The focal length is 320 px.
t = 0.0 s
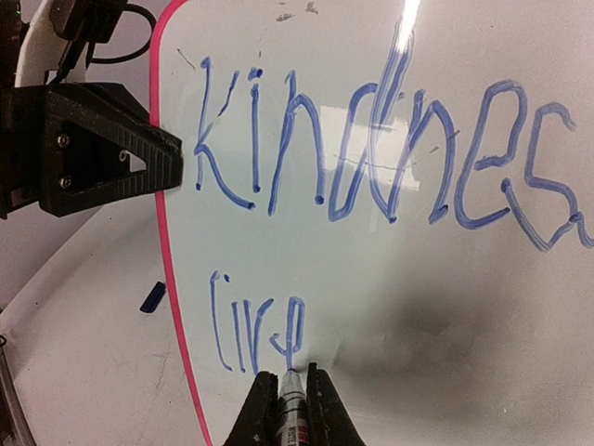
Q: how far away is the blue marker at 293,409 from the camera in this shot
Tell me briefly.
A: Estimated at 6.9 cm.
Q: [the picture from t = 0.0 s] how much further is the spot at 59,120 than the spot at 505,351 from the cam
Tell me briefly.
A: 2.4 cm, approximately.
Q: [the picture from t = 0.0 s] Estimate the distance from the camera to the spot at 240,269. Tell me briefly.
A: Estimated at 13.7 cm.
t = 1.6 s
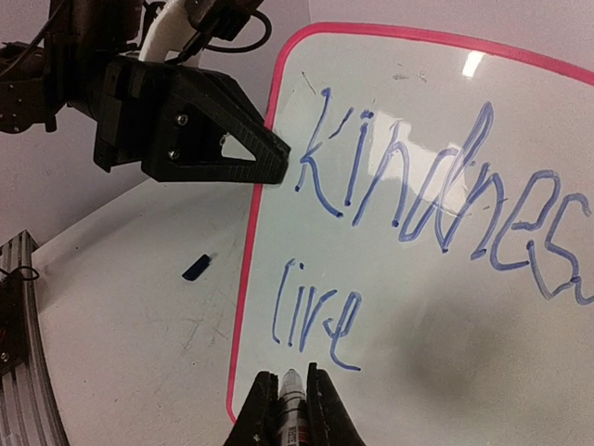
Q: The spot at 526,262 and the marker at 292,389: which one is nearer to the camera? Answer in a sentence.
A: The marker at 292,389 is closer.
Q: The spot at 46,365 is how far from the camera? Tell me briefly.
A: Looks like 31.0 cm.
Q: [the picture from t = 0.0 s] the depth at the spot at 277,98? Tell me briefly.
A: About 10.9 cm.
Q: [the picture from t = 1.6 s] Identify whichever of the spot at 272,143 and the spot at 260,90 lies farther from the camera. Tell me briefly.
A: The spot at 260,90, I'd say.
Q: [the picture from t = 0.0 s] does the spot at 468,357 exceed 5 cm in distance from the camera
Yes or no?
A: Yes.
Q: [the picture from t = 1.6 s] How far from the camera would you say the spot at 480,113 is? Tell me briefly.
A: Depth: 11.3 cm.
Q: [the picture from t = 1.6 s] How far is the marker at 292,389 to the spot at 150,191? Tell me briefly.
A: Roughly 56.2 cm.
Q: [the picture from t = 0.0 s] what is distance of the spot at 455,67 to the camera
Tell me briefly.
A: 8.0 cm, roughly.
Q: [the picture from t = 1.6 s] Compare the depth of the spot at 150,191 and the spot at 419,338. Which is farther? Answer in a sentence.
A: The farther one is the spot at 150,191.
